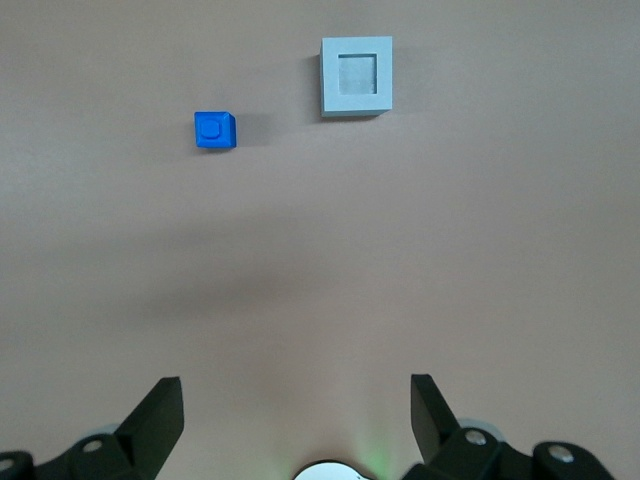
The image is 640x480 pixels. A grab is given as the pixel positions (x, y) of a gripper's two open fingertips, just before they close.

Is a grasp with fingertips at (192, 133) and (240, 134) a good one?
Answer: Yes

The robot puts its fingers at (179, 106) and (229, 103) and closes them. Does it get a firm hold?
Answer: No

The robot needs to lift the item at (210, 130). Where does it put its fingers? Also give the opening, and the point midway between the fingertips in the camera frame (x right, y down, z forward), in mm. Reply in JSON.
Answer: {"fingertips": [[191, 130], [241, 130]], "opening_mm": 68, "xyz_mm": [-150, -152, 533]}

